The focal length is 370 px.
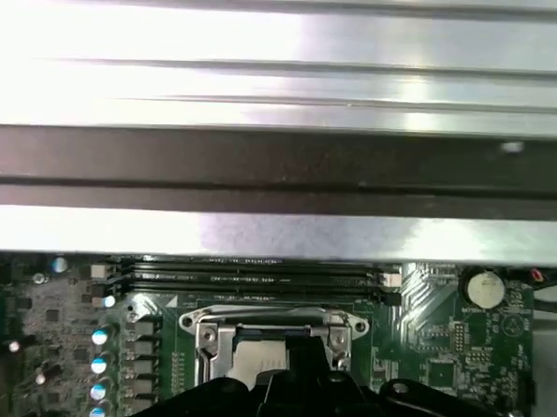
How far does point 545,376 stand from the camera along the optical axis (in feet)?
0.703

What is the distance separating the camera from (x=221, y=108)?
0.764 ft

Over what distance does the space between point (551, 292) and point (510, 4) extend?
178 mm

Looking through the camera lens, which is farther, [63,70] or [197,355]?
[63,70]

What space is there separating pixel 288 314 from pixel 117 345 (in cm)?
9.5

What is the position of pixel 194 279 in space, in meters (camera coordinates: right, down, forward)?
(-0.046, 0.038, 0.202)

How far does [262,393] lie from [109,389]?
133 mm

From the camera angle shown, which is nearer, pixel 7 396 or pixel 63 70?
pixel 7 396

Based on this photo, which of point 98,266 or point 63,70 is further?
point 63,70

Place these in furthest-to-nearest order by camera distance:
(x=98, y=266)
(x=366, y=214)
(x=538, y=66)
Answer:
1. (x=538, y=66)
2. (x=98, y=266)
3. (x=366, y=214)

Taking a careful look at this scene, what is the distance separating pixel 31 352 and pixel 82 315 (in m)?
0.035

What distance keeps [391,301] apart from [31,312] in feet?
0.635

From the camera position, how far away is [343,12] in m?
0.228

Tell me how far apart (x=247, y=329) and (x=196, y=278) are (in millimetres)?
39

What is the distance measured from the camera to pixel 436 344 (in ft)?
0.662

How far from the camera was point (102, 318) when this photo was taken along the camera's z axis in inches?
8.00

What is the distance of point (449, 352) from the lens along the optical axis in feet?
0.661

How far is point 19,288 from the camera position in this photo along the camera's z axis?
0.204m

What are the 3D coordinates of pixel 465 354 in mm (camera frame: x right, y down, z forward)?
(103, 81, 202)

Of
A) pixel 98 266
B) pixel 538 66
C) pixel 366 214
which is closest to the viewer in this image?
pixel 366 214

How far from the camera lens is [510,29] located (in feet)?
0.745

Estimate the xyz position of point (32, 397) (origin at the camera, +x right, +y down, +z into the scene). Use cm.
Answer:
(-13.5, 10.4, 20.3)

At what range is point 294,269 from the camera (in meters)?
0.201
